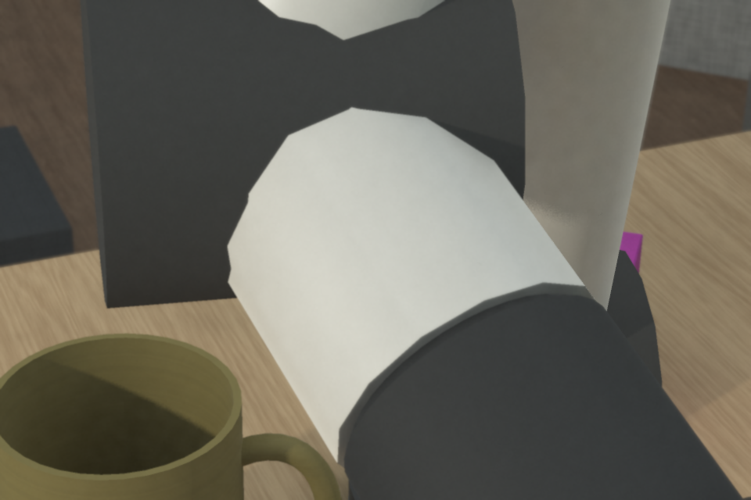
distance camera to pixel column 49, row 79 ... 3.312 m
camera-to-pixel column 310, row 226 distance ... 0.328 m
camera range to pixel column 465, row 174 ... 0.331 m
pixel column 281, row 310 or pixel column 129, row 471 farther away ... Pixel column 129, row 471
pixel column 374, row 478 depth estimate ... 0.316 m
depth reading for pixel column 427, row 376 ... 0.309 m
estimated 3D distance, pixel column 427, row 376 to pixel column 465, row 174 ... 0.041 m
